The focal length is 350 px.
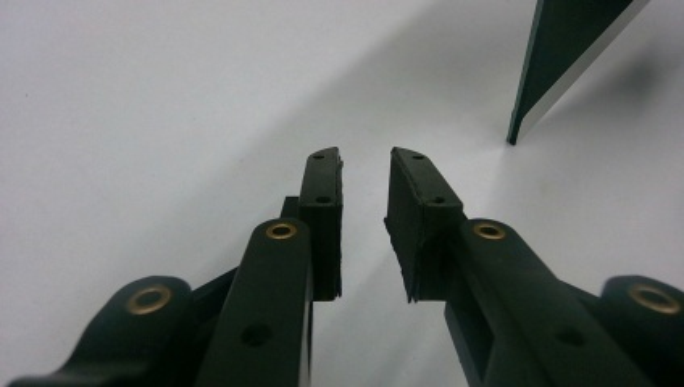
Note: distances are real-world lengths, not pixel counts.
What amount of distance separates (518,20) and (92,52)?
276 mm

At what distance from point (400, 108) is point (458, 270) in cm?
13.4

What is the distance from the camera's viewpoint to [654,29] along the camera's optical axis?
259 mm

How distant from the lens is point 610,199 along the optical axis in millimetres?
174

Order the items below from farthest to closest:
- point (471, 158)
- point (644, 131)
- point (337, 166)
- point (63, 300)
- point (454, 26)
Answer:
point (454, 26)
point (644, 131)
point (471, 158)
point (63, 300)
point (337, 166)

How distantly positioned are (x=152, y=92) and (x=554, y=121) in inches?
8.73

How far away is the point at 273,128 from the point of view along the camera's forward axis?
0.178 metres

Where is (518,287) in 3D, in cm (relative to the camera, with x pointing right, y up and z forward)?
(3.0, -1.6, 6.0)

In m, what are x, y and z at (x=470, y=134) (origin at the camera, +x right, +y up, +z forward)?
(0.069, 0.032, 0.188)

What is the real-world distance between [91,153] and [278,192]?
8.9cm

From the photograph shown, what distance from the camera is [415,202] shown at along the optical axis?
8.5 centimetres

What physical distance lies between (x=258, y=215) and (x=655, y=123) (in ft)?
0.766

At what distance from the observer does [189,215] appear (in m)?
0.150

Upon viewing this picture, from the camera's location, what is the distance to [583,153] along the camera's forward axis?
188 mm

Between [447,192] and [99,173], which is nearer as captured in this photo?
[447,192]

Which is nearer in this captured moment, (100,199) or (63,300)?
(63,300)

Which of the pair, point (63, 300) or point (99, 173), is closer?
point (63, 300)

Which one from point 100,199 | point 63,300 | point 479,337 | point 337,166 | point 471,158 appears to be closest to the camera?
point 479,337

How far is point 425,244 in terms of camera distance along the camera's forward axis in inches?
3.31

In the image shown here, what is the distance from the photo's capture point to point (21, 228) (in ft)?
0.459

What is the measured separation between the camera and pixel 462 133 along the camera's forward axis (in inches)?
7.39

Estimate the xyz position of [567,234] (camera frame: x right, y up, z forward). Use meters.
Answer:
(0.104, -0.019, 0.161)

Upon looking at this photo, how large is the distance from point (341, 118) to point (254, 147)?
1.90 inches
